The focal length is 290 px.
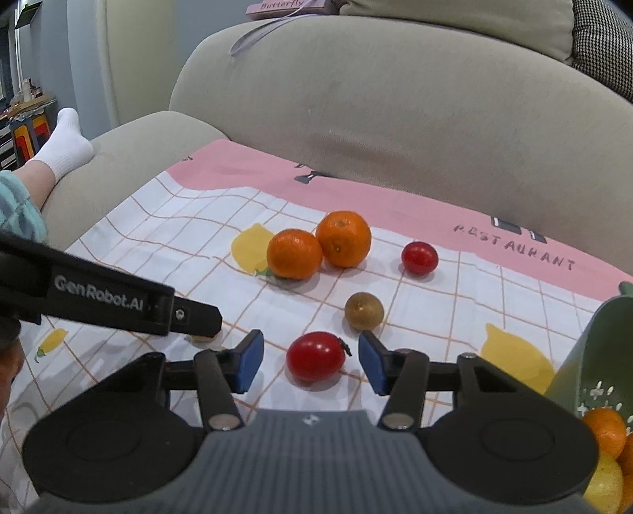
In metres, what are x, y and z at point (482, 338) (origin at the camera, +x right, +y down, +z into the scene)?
(0.126, 0.053, 0.189)

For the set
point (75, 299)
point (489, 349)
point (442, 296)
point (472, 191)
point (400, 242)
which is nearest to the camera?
point (75, 299)

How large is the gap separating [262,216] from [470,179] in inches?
10.72

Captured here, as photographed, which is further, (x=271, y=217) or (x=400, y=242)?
(x=271, y=217)

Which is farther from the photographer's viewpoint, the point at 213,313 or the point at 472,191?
the point at 472,191

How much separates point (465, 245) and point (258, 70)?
432 millimetres

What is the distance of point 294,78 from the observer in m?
0.404

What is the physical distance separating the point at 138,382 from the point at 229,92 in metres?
0.541

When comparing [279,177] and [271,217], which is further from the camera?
[279,177]

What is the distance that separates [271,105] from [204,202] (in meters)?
0.219

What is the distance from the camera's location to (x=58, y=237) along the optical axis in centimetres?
27.2

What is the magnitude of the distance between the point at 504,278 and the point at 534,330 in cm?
6.5

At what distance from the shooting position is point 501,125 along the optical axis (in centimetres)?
29.9

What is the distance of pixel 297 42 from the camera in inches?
15.29

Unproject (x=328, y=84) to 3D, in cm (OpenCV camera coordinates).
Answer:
(2.5, -27.4, 38.5)

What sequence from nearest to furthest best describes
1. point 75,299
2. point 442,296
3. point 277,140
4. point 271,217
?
point 75,299 → point 442,296 → point 271,217 → point 277,140

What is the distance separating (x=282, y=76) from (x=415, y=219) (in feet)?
1.049

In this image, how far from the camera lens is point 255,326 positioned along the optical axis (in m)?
0.204

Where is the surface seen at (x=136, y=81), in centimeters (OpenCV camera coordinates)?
(-99.4, -104.7, 120.4)

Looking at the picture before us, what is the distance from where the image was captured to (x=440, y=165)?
0.354 m

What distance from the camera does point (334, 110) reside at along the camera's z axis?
0.394 metres

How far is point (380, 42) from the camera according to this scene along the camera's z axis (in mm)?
338

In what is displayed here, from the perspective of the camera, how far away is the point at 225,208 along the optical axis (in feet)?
1.046
